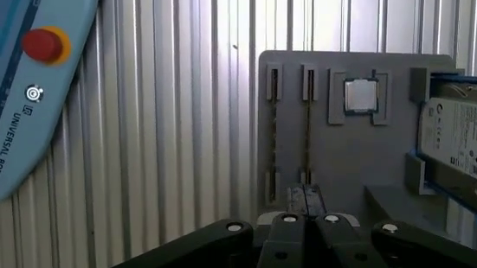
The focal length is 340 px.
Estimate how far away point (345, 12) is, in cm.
36.2
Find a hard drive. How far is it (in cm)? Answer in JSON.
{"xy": [472, 140], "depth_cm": 27.4}
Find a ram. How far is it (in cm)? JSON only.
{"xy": [309, 136], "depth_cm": 36.2}
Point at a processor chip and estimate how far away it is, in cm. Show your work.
Location: (361, 96)
Endpoints: (344, 96), (377, 96)
Span in the image = 377 - 344 = 33 px
Real span: about 3.4 cm
Distance from the camera = focal length * real span / span in the image = 340 * 3.4 / 33 = 35.0 cm
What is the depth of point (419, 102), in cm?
36.5
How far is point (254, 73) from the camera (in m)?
0.366
